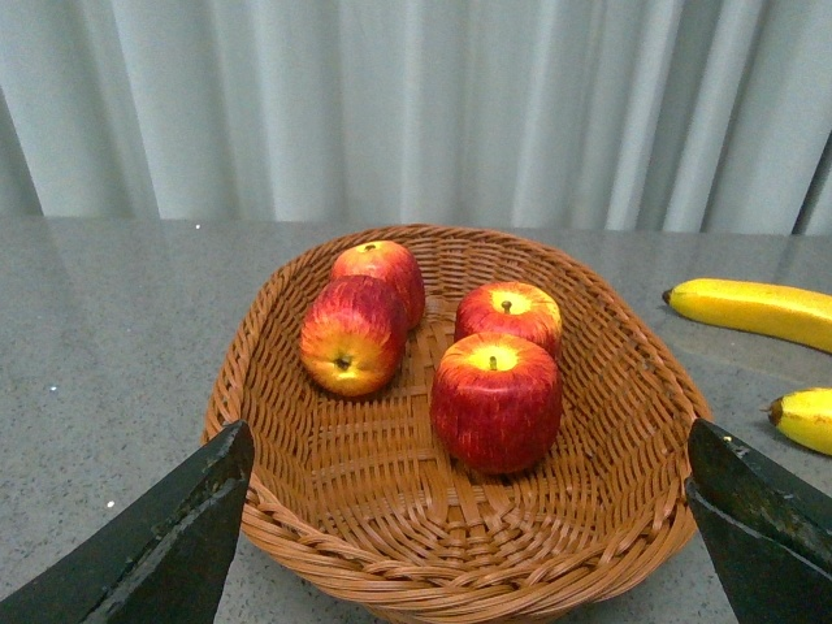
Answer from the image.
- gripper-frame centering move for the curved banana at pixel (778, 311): 0.286m right, 0.134m down
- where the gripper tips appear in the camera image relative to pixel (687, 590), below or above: above
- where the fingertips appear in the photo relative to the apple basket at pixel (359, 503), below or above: above
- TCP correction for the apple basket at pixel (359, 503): 0.036m left, 0.137m down
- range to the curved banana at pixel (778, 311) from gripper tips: 0.427m
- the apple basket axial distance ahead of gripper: 0.099m
